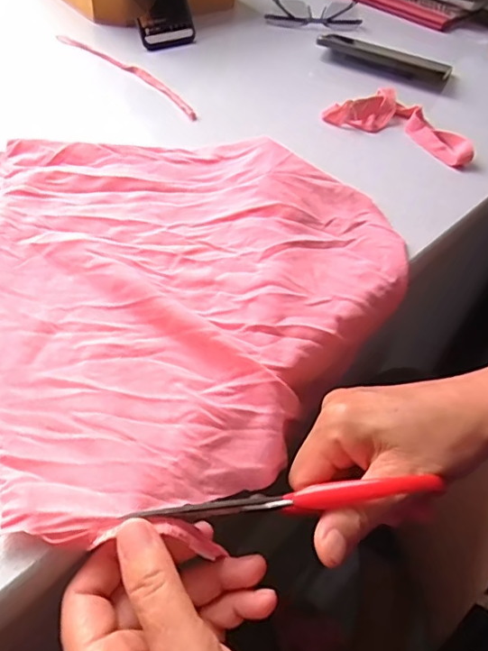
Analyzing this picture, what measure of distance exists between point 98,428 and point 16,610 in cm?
8.4

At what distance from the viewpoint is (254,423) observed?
29.3 cm

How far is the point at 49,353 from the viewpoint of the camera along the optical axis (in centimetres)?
30.2

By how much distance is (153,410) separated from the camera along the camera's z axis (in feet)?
0.936

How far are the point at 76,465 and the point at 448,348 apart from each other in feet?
3.308

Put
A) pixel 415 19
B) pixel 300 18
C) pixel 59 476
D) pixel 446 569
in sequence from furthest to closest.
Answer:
pixel 415 19 → pixel 300 18 → pixel 446 569 → pixel 59 476

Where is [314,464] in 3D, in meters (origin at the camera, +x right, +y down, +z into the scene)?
(0.038, 0.075, 0.283)

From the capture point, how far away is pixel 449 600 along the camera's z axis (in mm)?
542

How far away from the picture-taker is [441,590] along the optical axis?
21.52 inches

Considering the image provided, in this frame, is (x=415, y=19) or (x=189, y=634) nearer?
(x=189, y=634)

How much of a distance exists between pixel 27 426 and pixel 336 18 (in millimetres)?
750

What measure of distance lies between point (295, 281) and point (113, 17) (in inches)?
19.32

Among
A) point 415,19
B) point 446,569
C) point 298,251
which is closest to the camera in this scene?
point 298,251

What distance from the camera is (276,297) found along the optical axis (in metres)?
0.343

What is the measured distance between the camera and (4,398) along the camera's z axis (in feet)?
0.923

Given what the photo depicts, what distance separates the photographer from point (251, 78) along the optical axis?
0.663m

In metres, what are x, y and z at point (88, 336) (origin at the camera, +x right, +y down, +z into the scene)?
(-0.095, 0.007, 0.312)

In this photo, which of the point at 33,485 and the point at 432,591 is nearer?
the point at 33,485

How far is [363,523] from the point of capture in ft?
0.824

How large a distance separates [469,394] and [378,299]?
0.106 meters

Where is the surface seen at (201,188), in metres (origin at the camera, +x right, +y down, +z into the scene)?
(-0.036, -0.114, 0.420)

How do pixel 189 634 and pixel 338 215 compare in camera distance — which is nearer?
pixel 189 634

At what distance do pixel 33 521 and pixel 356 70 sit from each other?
2.039 ft
